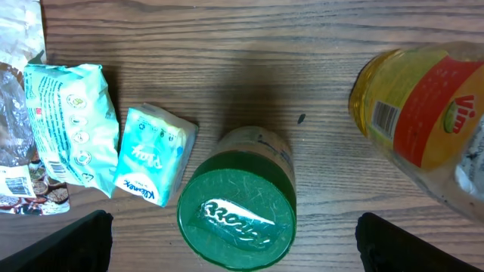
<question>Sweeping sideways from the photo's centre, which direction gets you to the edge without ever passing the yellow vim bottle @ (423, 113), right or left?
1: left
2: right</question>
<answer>1</answer>
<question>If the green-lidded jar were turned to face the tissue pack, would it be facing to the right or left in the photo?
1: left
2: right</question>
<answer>1</answer>
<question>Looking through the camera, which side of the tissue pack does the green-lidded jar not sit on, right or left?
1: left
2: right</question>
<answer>1</answer>
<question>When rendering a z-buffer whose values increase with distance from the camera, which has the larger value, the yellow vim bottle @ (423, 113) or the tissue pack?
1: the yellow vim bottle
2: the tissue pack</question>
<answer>2</answer>
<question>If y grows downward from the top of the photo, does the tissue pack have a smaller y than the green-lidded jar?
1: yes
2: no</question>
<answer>1</answer>
